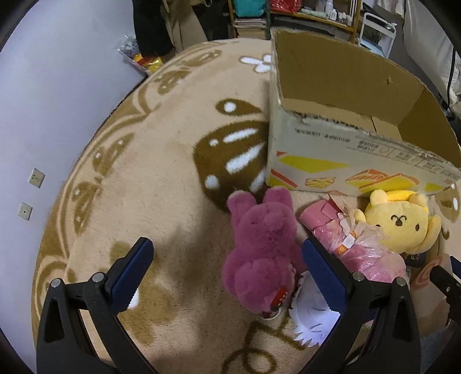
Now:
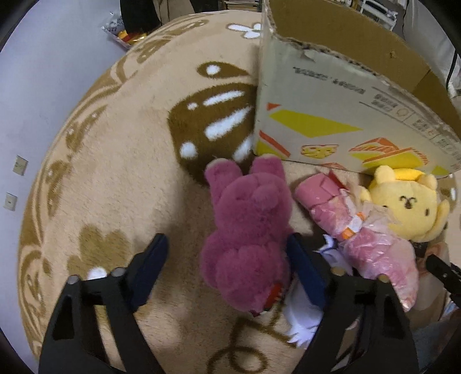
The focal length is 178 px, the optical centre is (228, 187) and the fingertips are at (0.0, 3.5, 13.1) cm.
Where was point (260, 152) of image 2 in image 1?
[272, 184]
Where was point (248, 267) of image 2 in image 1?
[259, 275]
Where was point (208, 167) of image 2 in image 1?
[230, 197]
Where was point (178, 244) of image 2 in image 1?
[203, 260]
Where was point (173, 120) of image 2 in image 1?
[198, 155]
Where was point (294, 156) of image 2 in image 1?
[300, 186]
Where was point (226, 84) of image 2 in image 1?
[242, 122]
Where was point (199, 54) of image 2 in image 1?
[216, 90]
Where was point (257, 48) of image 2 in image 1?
[268, 84]
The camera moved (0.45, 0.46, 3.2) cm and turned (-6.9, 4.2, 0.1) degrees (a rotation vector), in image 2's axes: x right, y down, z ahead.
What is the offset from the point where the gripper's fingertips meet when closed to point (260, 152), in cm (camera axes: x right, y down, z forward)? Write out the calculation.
Same point in image 1: (272, 184)
Lens distortion: small
Corrected for the turn = (272, 184) rotated by (6.9, -4.2, -0.1) degrees = (259, 163)
Shift in y = 163 - 152 = 11 px
Pixels from centre = 163 - 187 = -24 px
Depth = (focal length * move down - pixels from centre * move ahead) / shift = (178 * 0.46 - (-24) * 3.2) / 11 = (81.88 - (-76.8)) / 11 = 158.68 / 11 = 14.4 cm
Right of the camera ~ 2.7 cm
Down from the camera ~ -3.0 cm
From the fingertips = (right, down, depth) - fingertips = (2.7, -3.0, 14.4) - (0.0, 3.5, 13.1) = (2.7, -6.5, 1.3) cm
Between the fingers? no
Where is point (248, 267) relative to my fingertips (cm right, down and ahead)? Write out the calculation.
Same point in image 1: (259, 275)
Lens distortion: too large to triangulate
Estimated depth ~ 9.1 cm
Right of the camera ~ 1.1 cm
Down from the camera ~ 4.4 cm
From the fingertips = (right, down, depth) - fingertips = (1.1, 4.4, 9.1) - (0.0, 3.5, 13.1) = (1.1, 0.9, -4.0) cm
Between the fingers? maybe
